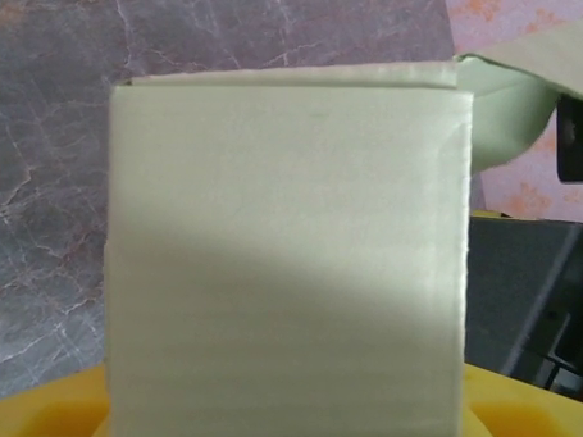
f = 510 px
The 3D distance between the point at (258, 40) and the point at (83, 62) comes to 5.5 inches.
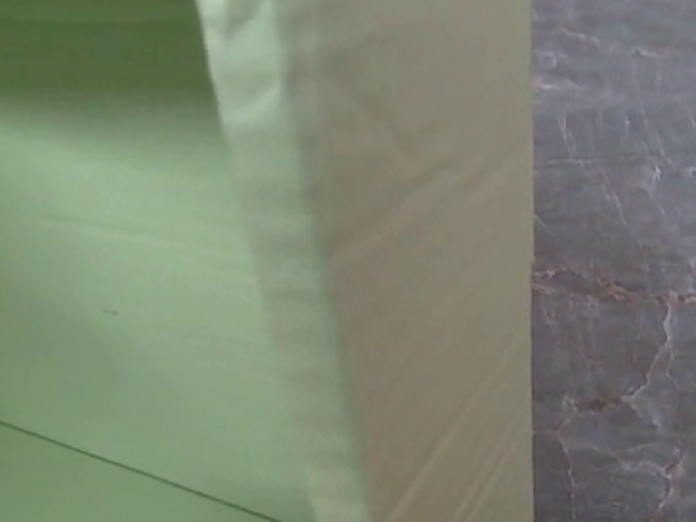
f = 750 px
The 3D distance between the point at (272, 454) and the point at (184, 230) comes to 1.7 inches.
